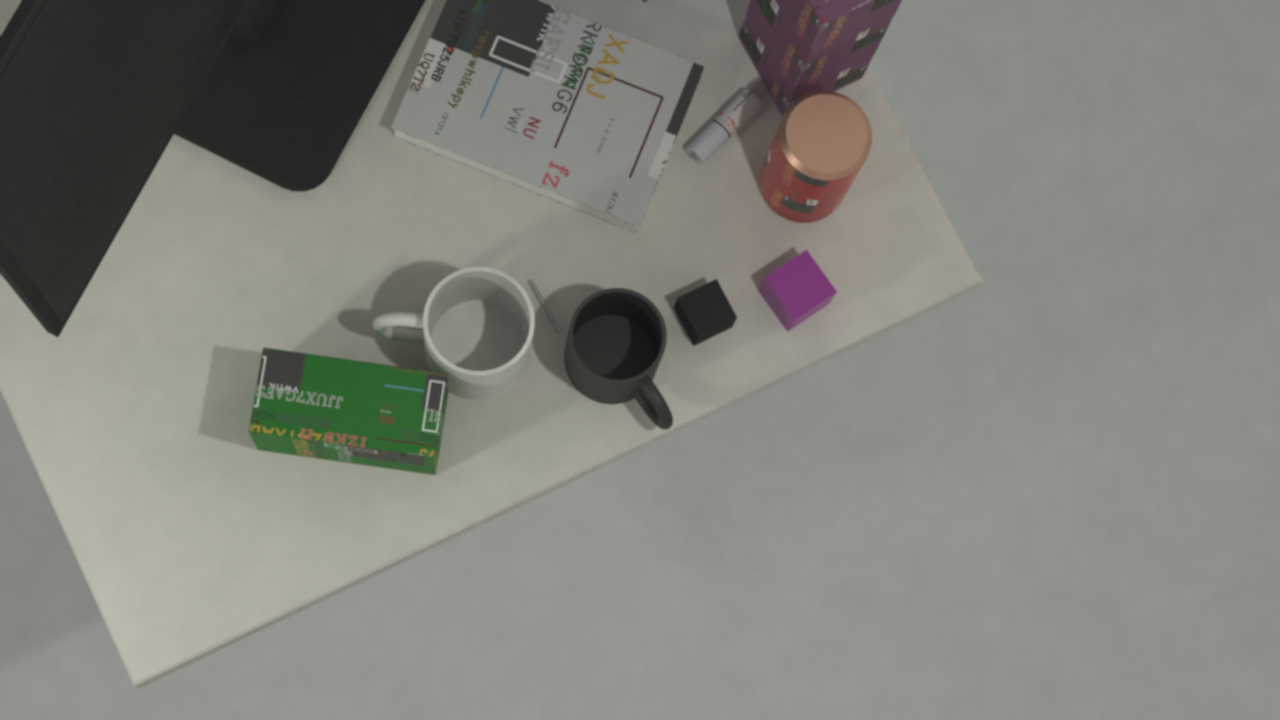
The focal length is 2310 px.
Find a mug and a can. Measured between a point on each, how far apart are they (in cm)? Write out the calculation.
Mug: at (471, 331), depth ≈ 169.7 cm
Can: at (815, 156), depth ≈ 162.1 cm
Difference across the image ≈ 27.5 cm
Depth difference = 169.7 − 162.1 = 7.6 cm
Straight-line distance = √(difference across the image² + depth difference²) = √(27.5² + 7.6²) = 28.5 cm
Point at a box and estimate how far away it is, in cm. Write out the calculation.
Position in the image: (349, 411)
Edges: (254, 397), (443, 424)
Span in the image = √((443 − 254)² + (424 − 397)²) = 191 px
True span ≈ 13.2 cm
Distance = focal length × true span / span in the image = 2310 × 13.2 / 191 = 159.6 cm
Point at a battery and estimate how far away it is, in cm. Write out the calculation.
Position in the image: (723, 126)
Edges: (692, 158), (755, 95)
Span in the image = √((755 − 692)² + (158 − 95)²) = 89 px
True span ≈ 6.9 cm
Distance = focal length × true span / span in the image = 2310 × 6.9 / 89 = 179.1 cm
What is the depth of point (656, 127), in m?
1.721
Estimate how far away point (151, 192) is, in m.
1.705
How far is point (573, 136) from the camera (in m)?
1.714
